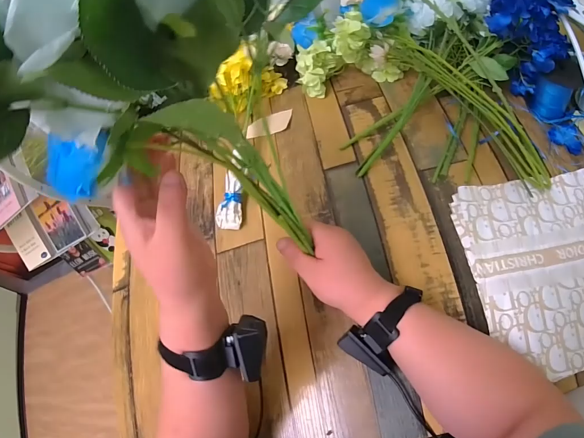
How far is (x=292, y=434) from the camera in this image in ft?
1.294

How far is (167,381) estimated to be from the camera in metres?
0.314

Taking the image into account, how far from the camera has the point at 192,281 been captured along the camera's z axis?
0.281 m

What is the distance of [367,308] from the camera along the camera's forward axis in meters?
0.358

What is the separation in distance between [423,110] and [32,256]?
4.261ft

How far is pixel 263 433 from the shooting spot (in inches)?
16.02

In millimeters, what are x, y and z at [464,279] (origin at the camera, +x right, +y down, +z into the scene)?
(223, 73, 410)

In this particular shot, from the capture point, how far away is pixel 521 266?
38.4cm

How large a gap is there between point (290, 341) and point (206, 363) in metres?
0.170

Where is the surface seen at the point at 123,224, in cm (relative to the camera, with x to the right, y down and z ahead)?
(-14.4, 0.0, 27.6)

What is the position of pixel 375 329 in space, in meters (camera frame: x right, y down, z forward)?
(0.089, 0.117, 0.353)

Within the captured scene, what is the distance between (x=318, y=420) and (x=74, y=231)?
0.972m

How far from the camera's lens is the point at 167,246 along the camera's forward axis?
265 millimetres

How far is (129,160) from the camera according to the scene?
0.242 meters

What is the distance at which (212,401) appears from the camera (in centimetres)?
31.8

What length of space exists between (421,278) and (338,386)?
17.7 cm

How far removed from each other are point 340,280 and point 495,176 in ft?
0.965

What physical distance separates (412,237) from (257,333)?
259 millimetres
